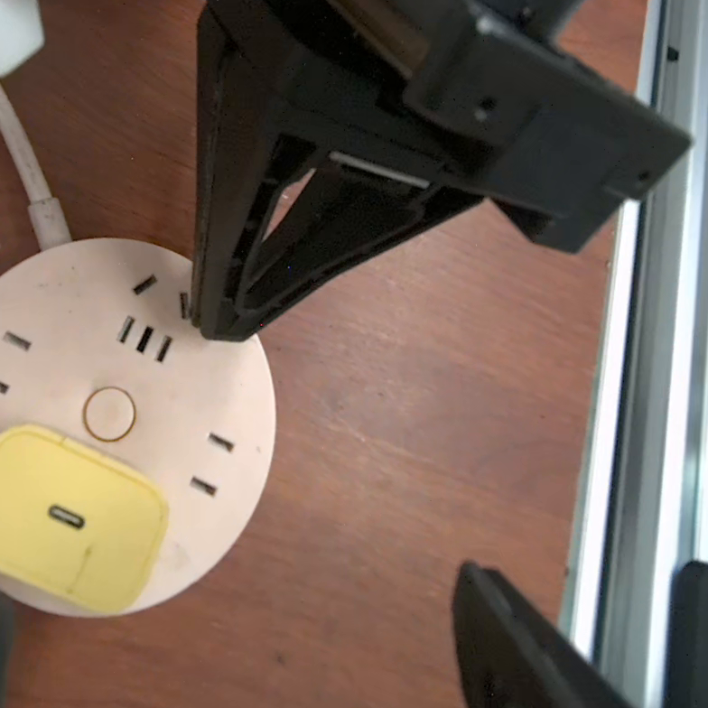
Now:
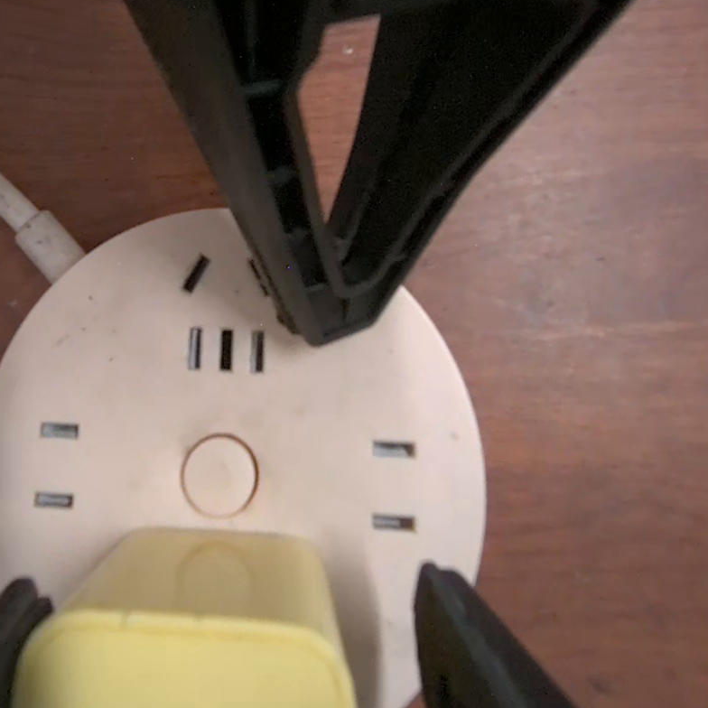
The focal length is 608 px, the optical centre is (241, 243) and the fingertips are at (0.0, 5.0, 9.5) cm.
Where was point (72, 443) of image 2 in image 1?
[21, 353]
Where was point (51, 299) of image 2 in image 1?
[46, 257]
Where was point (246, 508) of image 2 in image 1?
[118, 440]
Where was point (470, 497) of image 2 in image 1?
[252, 491]
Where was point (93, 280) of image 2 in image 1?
[78, 258]
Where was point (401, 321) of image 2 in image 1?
[255, 369]
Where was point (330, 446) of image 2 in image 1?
[183, 425]
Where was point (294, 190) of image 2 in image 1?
[251, 236]
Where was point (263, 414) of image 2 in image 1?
[151, 388]
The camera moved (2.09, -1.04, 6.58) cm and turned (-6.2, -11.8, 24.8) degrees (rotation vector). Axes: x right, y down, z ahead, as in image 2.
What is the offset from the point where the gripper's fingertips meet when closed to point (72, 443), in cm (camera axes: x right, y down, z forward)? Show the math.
Match in image 1: (21, 353)
Lens distortion: small
Corrected for the turn = (21, 353) rotated by (6.2, 11.8, -24.8) degrees = (202, 336)
Disparity in x = 202 - 72 = 130 px
Pixels from centre = 202 - 241 = -39 px
Depth = (focal length * move right - pixels from centre * move ahead) / disparity = (608 * 2.09 - (-39) * 6.58) / 130 = (1270.72 - (-256.62)) / 130 = 1527.34 / 130 = 11.7 cm
Right of the camera ~ -3.3 cm
Down from the camera ~ 3.6 cm
From the fingertips = (right, down, depth) - fingertips = (-3.3, 3.6, 11.7) - (0.0, 5.0, 9.5) = (-3.3, -1.4, 2.2) cm
Would the fingertips close on that exact spot? no
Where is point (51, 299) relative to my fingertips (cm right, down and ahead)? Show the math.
Match in image 1: (46, 257)
Lens distortion: small
Corrected for the turn = (46, 257) rotated by (6.2, 11.8, -24.8) degrees = (183, 245)
Disparity in x = 183 - 51 = 132 px
Pixels from centre = 183 - 241 = -58 px
Depth = (focal length * move right - pixels from centre * move ahead) / disparity = (608 * 2.09 - (-58) * 6.58) / 132 = (1270.72 - (-381.64)) / 132 = 1652.36 / 132 = 12.5 cm
Right of the camera = (x - centre x) * depth / focal length = (51 - 241) * 12.5 / 608 = -3.9 cm
Down from the camera = (y - centre y) * depth / focal length = (299 - 243) * 12.5 / 608 = 1.2 cm
From the fingertips = (right, down, depth) - fingertips = (-3.9, 1.2, 12.5) - (0.0, 5.0, 9.5) = (-3.9, -3.8, 3.0) cm
Would the fingertips close on that exact spot? no
